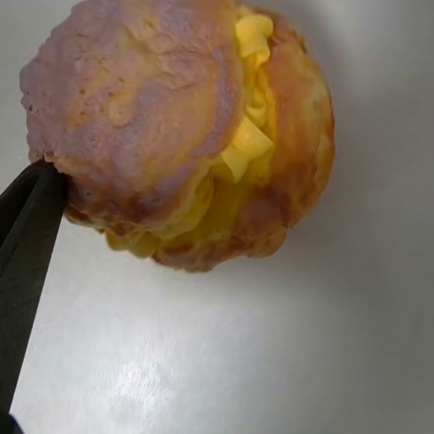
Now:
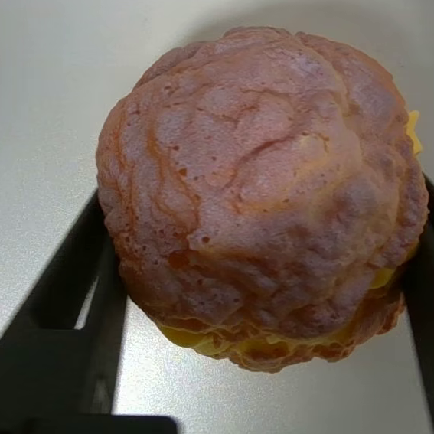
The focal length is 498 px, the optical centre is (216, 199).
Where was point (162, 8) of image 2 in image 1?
out of view
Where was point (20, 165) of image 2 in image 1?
hidden
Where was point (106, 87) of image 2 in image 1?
hidden
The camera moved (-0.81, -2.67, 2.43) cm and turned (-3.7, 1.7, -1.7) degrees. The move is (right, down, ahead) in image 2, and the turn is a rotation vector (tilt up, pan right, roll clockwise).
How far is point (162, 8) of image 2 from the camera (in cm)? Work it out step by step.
Same point in image 1: out of view, so can't triangulate
Estimated depth ≈ 13.3 cm
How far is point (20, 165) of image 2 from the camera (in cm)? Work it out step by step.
Same point in image 1: hidden, so can't triangulate
Estimated depth ≈ 13.8 cm
